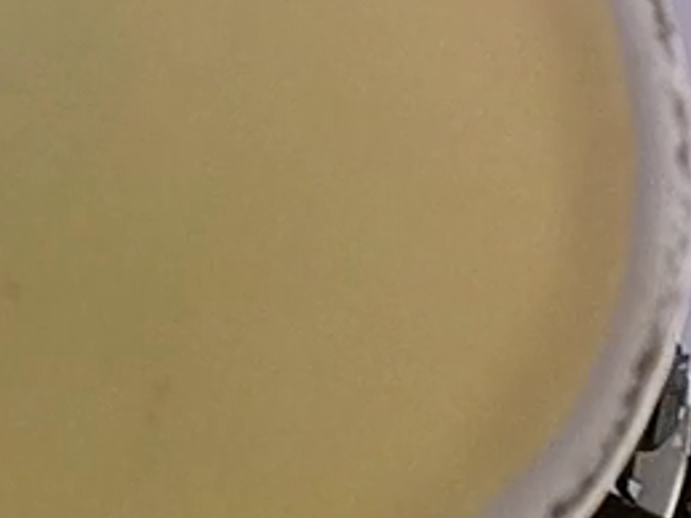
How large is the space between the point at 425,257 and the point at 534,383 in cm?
1.3

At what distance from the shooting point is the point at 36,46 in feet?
0.197

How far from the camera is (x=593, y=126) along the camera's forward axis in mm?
70

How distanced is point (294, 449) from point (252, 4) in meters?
0.032

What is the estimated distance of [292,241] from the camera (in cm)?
6.3

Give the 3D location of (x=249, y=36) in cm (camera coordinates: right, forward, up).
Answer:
(-0.7, 6.4, 1.6)

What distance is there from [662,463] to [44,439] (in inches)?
13.73

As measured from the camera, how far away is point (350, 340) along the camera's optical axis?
0.206ft

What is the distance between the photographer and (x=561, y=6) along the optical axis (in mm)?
71

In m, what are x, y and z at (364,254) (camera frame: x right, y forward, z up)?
(0.001, 0.064, 0.000)

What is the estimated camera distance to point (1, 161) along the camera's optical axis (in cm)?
5.9

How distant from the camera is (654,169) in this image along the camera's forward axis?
0.071 meters

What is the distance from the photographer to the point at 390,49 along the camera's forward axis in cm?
6.6

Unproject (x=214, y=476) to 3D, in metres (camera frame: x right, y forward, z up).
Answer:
(-0.009, 0.059, -0.015)

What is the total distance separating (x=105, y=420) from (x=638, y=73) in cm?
5.0

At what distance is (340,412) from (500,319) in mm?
14

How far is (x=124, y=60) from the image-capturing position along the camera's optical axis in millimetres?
61

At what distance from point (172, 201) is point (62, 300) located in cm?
1.0
